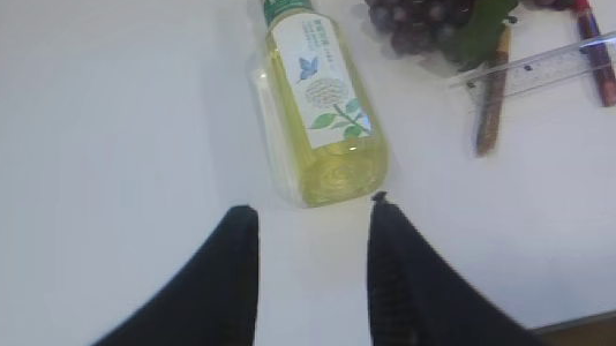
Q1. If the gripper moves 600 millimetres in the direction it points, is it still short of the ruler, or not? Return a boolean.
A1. False

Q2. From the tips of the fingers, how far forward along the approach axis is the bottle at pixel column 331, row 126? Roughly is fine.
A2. ~225 millimetres.

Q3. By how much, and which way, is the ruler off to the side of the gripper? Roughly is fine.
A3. 212 millimetres to the right.

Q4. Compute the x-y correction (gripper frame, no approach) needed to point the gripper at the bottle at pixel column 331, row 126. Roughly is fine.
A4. 15 millimetres to the right, 73 millimetres down.

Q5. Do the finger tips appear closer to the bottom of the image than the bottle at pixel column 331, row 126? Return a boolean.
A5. True.

